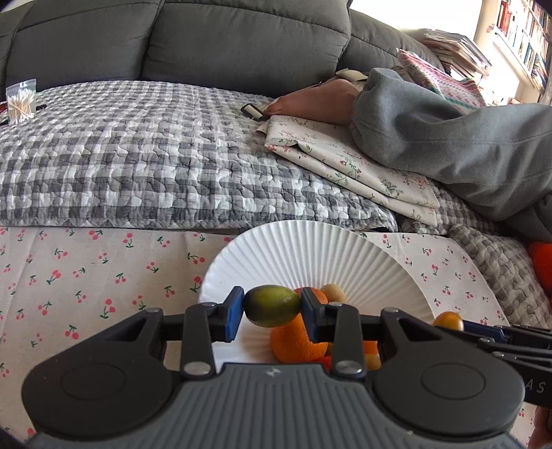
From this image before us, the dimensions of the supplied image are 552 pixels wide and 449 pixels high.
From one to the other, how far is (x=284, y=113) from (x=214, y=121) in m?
0.157

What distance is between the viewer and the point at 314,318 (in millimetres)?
106

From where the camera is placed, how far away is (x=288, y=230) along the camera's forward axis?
0.258 meters

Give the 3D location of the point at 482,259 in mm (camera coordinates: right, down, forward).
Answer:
(353, 46, 324)

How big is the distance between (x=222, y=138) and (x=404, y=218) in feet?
1.005

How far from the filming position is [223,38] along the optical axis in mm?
554

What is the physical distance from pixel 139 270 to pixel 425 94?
53.5 centimetres

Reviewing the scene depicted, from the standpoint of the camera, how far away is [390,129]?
38.9 cm

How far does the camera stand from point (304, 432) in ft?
0.130

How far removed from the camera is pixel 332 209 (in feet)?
1.065

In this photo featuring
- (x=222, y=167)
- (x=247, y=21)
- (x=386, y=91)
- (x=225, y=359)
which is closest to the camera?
(x=225, y=359)

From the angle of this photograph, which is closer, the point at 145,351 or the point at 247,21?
the point at 145,351

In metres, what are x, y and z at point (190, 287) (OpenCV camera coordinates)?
(-0.075, 0.051, 0.223)

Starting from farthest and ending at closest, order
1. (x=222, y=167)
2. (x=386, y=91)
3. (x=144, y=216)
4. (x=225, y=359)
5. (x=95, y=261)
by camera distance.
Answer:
(x=386, y=91) > (x=222, y=167) > (x=144, y=216) > (x=95, y=261) > (x=225, y=359)

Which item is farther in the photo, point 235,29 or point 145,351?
point 235,29

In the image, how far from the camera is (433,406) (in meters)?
0.040

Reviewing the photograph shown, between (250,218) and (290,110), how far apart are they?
0.299 m

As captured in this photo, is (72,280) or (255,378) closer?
(255,378)

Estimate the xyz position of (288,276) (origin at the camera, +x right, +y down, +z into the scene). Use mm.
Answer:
(15, 42, 239)

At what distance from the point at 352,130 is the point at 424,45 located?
3.328 ft

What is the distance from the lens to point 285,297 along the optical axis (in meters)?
0.137

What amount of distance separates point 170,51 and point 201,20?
5.17 inches

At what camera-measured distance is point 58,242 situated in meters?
0.211
